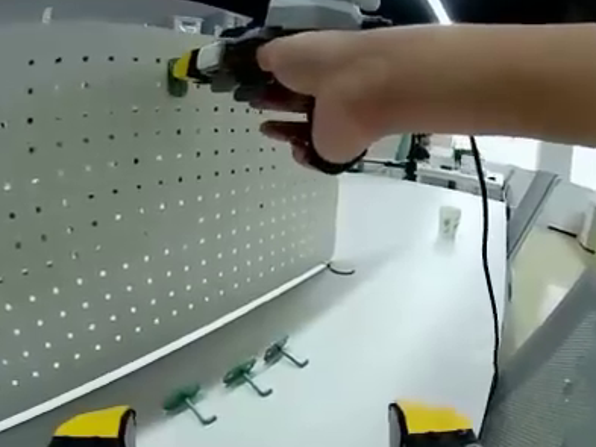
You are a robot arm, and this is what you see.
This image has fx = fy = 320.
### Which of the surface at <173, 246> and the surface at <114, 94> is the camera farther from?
The surface at <173, 246>

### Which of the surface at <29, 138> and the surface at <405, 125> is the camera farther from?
The surface at <29, 138>

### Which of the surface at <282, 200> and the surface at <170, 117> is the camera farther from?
The surface at <282, 200>

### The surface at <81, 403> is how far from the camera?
239 mm

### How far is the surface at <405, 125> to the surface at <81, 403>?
378 mm

